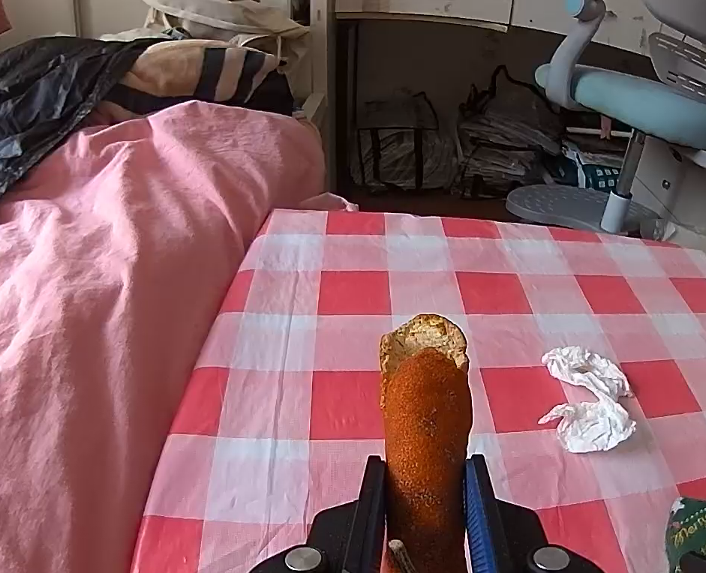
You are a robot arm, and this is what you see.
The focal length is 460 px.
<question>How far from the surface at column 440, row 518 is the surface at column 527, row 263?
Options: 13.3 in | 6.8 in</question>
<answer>13.3 in</answer>
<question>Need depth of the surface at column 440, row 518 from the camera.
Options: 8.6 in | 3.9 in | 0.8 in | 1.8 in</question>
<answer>3.9 in</answer>
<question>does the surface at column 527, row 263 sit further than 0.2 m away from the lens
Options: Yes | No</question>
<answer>Yes</answer>
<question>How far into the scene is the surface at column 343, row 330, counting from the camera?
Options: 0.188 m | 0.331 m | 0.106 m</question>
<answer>0.331 m</answer>
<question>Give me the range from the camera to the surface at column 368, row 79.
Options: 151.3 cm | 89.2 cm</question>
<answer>151.3 cm</answer>
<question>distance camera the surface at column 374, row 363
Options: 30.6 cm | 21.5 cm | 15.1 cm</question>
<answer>30.6 cm</answer>
